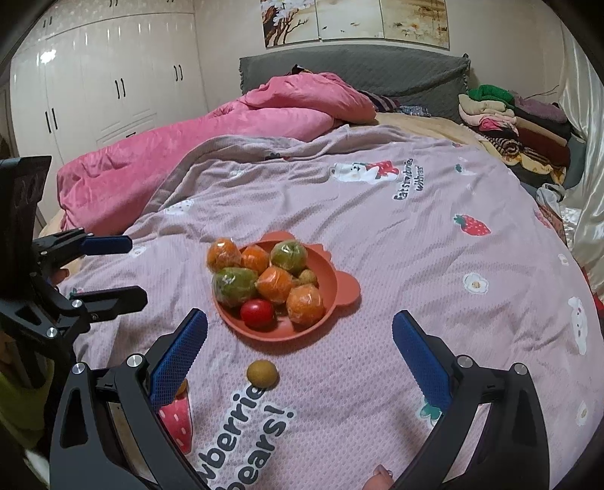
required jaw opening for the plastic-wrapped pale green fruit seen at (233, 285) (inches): 1.8
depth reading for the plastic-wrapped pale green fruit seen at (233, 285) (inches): 8.9
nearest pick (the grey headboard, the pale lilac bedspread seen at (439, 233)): pale lilac bedspread
